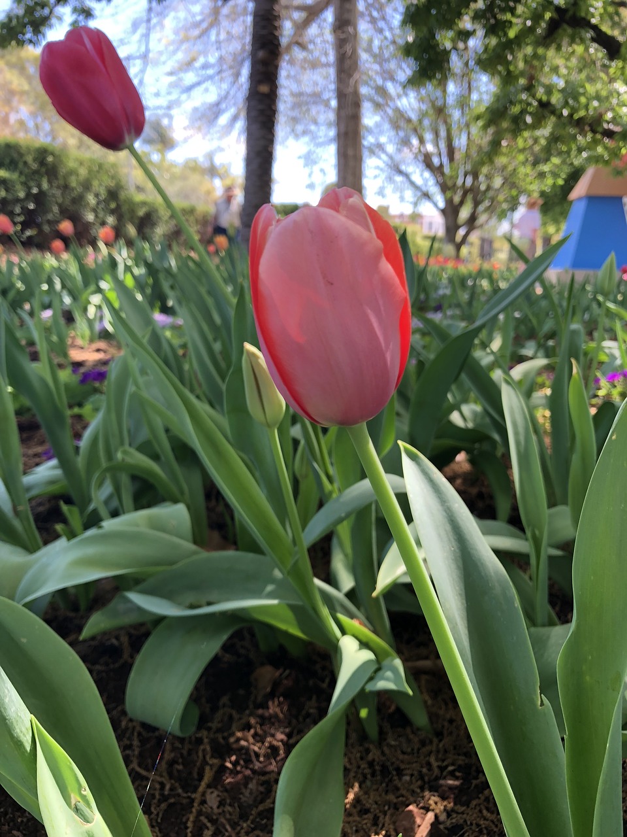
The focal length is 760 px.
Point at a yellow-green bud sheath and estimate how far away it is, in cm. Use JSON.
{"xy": [261, 389], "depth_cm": 28.4}
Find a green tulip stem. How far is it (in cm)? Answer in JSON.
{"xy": [300, 543], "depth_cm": 32.1}
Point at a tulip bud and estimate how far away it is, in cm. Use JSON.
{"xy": [92, 88], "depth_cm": 41.7}
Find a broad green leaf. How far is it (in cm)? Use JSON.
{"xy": [211, 450], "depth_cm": 34.4}
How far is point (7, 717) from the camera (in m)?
0.224
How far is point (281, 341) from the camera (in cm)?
22.4
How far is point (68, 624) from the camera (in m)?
0.468
